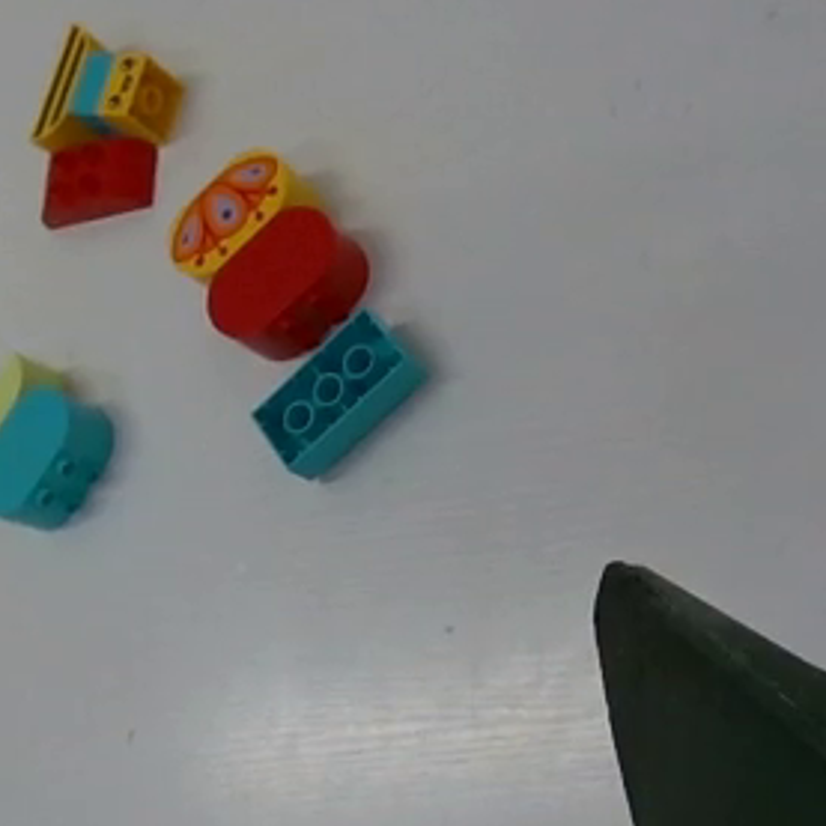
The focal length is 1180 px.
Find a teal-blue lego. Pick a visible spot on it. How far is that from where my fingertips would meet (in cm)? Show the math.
Where the fingertips would meet: at (257, 592), depth ≈ 14.9 cm
Teal-blue lego: at (359, 374), depth ≈ 45.3 cm
Ahead = object depth − fingertip depth = 45.3 − 14.9 = 30.4 cm
Right of the fingertips ≈ 2.7 cm
Down from the fingertips ≈ -4.5 cm
Straight-line distance = √(ahead² + right² + down²) = √(30.4² + 2.7² + (-4.5)²) = 30.8 cm
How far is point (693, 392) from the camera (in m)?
0.402
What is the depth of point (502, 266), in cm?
45.1
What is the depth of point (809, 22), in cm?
41.3
